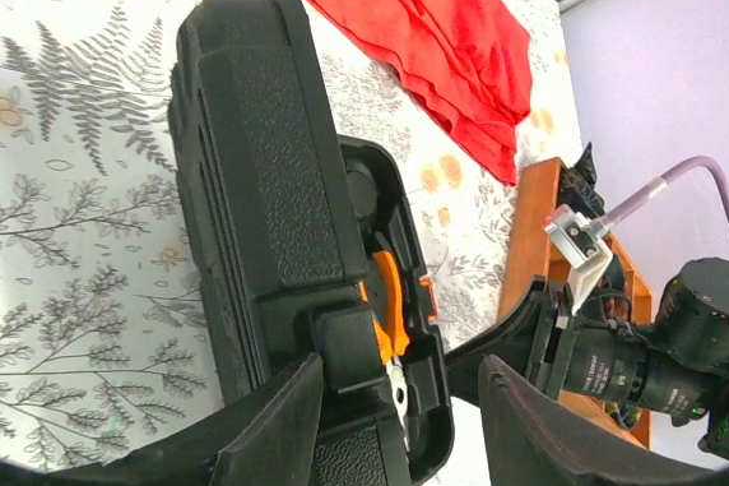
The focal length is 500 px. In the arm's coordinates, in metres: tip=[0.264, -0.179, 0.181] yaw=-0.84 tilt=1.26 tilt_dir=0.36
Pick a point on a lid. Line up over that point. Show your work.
Lid: at (255, 180)
Going straight down, the gripper lands at: (378, 365)
Error right in the picture ≈ -0.041 m
Error up in the picture ≈ 0.050 m
Picture right, in the arm's axes = (cos(yaw), sin(yaw)) = (cos(-0.84), sin(-0.84)) = (0.667, -0.745)
Picture up, in the arm's axes = (-sin(yaw), cos(yaw)) = (0.745, 0.667)
Move = error right × picture right + error up × picture up = -0.041 × (0.667, -0.745) + 0.050 × (0.745, 0.667) = (0.010, 0.064) m
Goal = tip + move = (0.264, -0.179) + (0.010, 0.064) = (0.274, -0.115) m
Length of the move = √(0.010² + 0.064²) = 0.065 m
Lined up before moving (within 0.02 m)? 0.065 ≥ 0.02, so no
